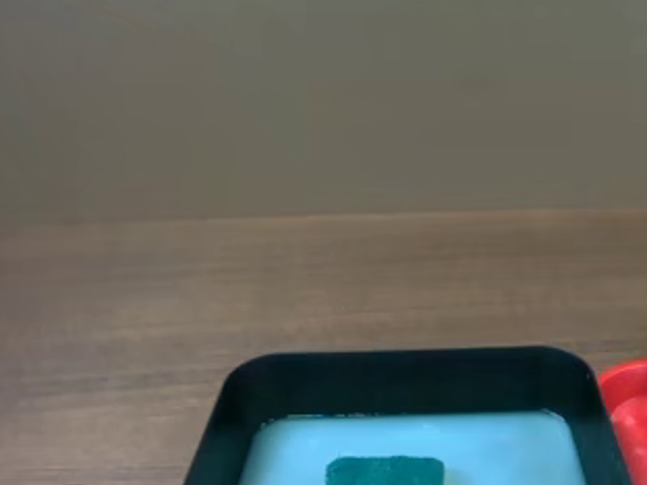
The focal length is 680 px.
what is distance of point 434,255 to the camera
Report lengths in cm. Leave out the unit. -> 54.0
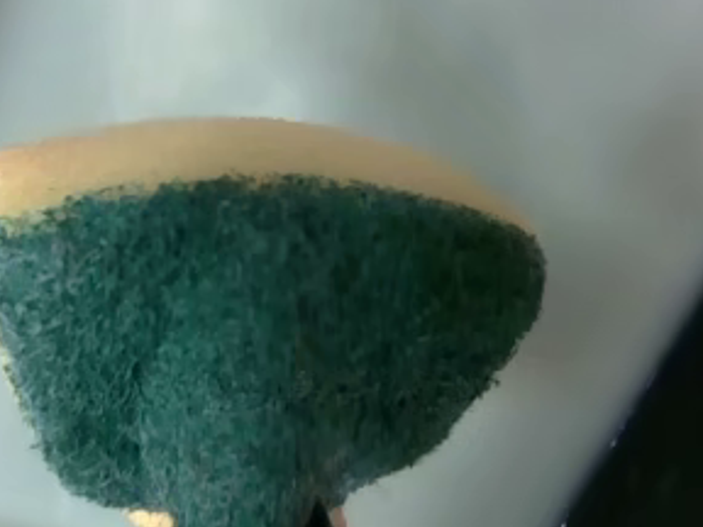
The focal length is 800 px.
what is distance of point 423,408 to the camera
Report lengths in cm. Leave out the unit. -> 8.7
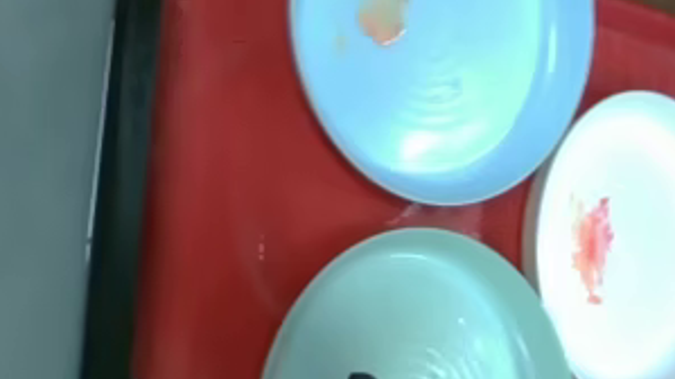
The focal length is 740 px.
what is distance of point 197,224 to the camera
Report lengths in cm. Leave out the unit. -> 31.8
